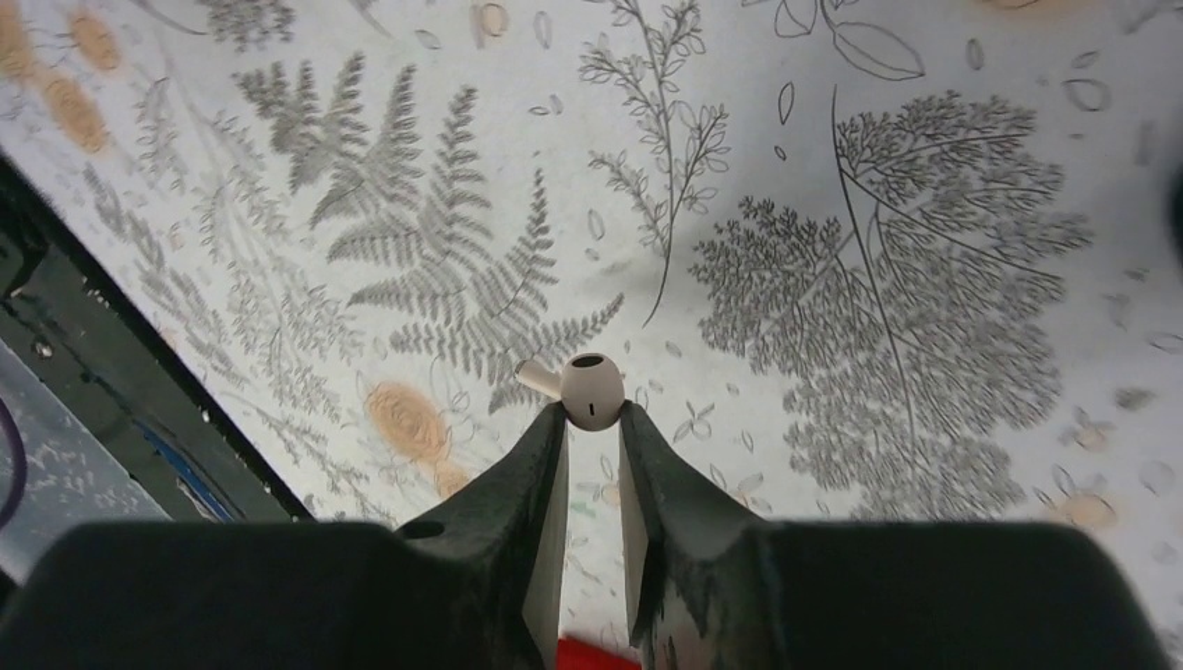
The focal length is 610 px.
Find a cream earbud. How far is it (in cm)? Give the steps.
Position in the image: (589, 387)
Edges: (562, 401), (599, 355)
Size in the image = sqrt((599 - 562)^2 + (401 - 355)^2) = 59 px
True size ≈ 1.4 cm
Depth = focal length * true size / size in the image = 610 * 1.4 / 59 = 14.5 cm
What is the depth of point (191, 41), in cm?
19.3
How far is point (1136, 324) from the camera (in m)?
0.133
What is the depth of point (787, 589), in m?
0.031
